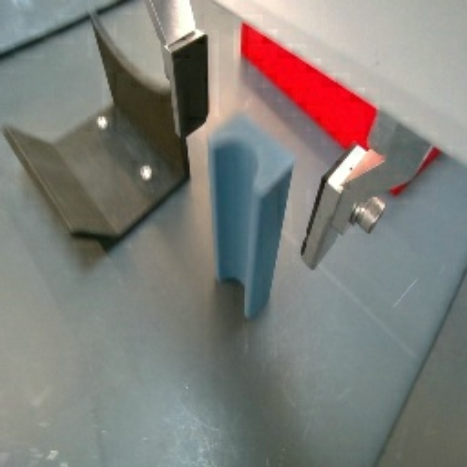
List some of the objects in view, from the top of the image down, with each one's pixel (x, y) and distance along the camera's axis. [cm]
blue plastic block: [250, 172], 14.5 cm
black metal bracket: [106, 174], 25.8 cm

